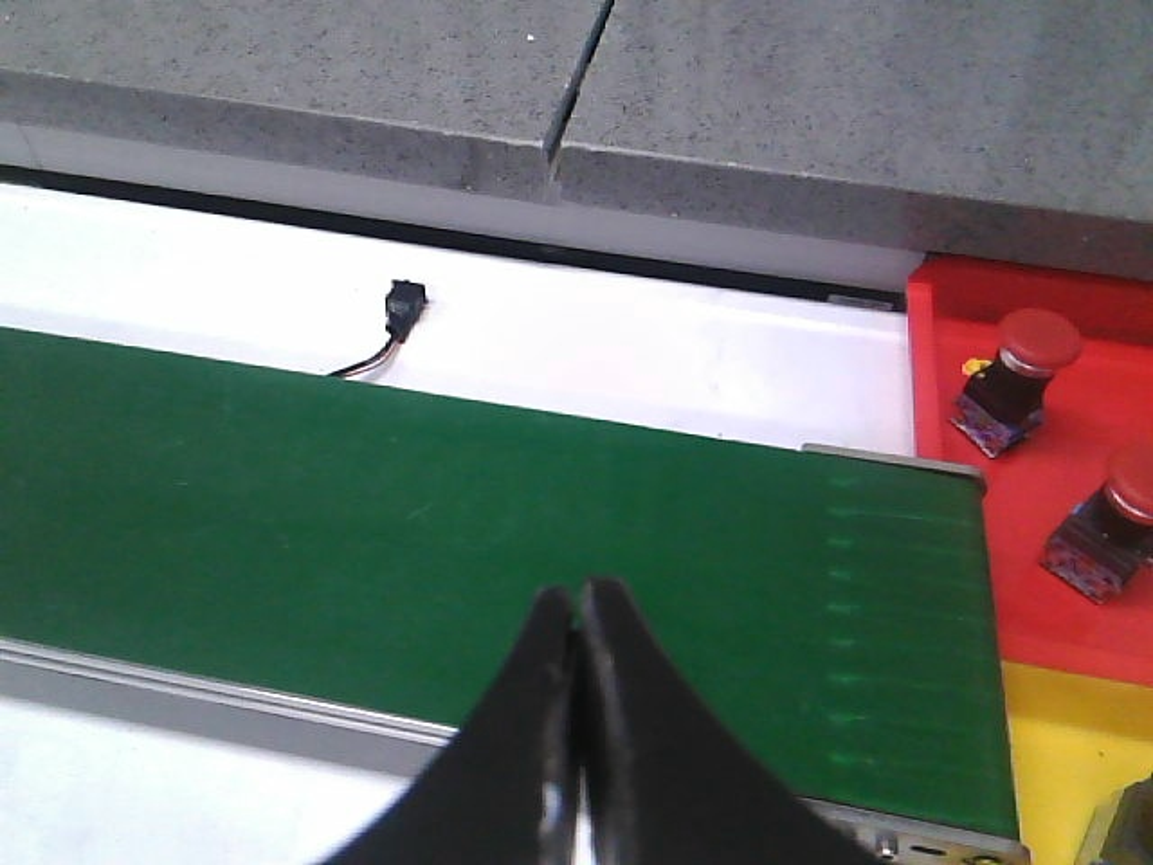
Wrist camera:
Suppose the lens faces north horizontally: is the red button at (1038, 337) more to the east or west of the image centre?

East.

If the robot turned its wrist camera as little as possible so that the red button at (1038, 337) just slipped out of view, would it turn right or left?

Left.

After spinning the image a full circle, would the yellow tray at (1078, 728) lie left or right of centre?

Right.

